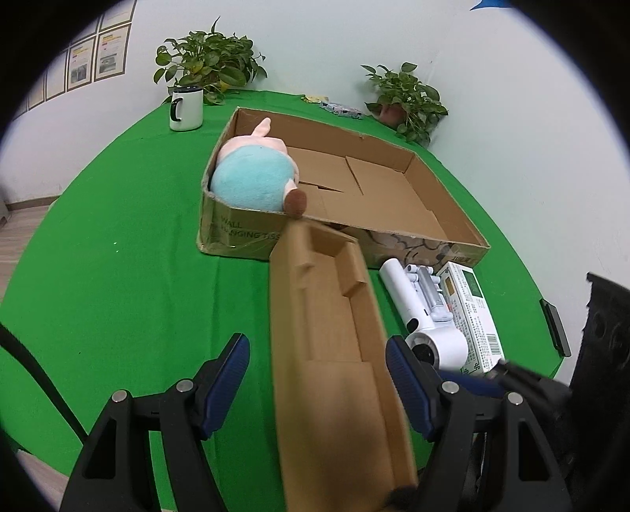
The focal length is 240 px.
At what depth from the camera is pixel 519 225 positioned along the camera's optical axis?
58.3cm

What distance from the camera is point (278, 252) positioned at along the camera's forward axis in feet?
0.782

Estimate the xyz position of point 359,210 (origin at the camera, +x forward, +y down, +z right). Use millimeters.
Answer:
(392, -101, 70)

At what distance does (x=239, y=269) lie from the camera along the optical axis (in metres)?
0.259

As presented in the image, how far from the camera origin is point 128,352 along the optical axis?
164mm

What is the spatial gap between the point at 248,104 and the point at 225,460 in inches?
38.38

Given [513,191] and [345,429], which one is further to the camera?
[513,191]

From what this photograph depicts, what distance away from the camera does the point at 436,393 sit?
67 millimetres

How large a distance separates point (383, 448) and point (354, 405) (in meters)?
0.045

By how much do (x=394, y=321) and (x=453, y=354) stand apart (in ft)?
0.279

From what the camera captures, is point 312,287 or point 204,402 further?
point 312,287

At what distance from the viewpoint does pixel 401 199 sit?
0.468 meters

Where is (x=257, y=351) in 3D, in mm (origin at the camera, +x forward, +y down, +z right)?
(210, 74, -55)

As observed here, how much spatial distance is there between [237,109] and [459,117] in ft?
3.123

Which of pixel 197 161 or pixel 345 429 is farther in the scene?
pixel 197 161

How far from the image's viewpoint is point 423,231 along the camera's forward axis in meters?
0.414

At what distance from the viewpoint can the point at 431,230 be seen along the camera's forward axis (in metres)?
0.424
